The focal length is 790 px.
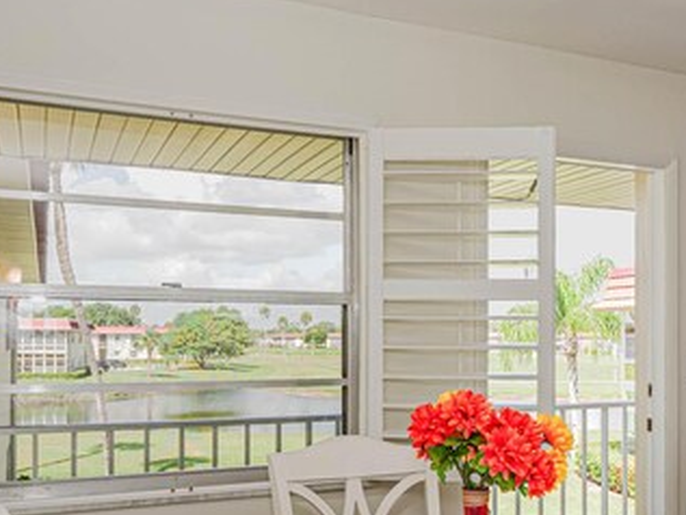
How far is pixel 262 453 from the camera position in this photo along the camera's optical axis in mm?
2842

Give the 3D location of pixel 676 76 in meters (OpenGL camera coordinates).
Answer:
(1.51, 0.81, -3.60)

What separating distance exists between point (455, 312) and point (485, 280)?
20cm

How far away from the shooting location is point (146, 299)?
273cm

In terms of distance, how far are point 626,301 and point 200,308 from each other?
589 cm

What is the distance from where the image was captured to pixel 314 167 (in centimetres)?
303

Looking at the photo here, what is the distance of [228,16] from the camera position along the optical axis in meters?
2.88

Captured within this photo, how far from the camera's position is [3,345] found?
2.57 m

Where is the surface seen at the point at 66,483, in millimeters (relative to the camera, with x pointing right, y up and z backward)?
(-909, -747, -2583)

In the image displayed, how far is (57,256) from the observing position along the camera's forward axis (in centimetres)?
265

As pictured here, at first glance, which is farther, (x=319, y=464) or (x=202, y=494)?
(x=202, y=494)

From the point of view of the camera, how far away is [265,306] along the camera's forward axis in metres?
2.88

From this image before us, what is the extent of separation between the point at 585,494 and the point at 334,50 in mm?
3151

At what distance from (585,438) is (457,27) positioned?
2780mm

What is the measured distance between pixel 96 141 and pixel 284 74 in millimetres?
690

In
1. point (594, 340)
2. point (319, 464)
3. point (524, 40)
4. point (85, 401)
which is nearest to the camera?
point (319, 464)

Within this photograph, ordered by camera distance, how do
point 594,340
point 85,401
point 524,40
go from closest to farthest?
1. point 85,401
2. point 524,40
3. point 594,340

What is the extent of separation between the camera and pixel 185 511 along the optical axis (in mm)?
2633

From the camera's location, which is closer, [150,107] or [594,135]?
[150,107]

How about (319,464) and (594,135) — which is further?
(594,135)

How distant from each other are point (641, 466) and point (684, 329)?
661mm

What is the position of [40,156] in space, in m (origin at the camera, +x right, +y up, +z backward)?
(-0.97, 0.31, -2.68)

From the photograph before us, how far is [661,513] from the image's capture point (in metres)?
3.33
